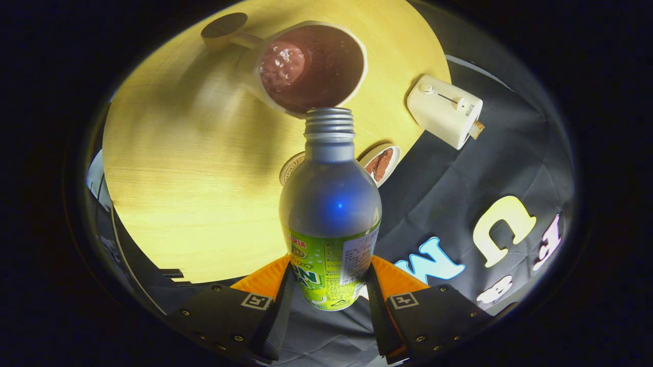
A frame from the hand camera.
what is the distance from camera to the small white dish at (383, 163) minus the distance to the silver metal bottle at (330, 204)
39.9 cm
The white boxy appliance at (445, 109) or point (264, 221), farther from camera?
point (264, 221)
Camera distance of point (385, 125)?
36.6 cm
